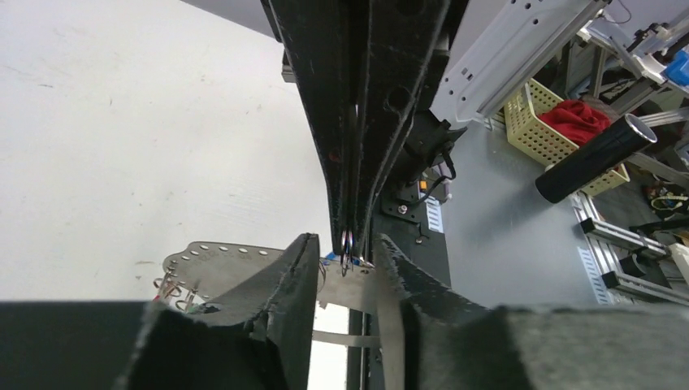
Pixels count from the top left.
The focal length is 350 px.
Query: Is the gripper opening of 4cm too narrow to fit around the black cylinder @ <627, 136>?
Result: Yes
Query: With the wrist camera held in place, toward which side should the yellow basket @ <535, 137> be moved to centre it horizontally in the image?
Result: left
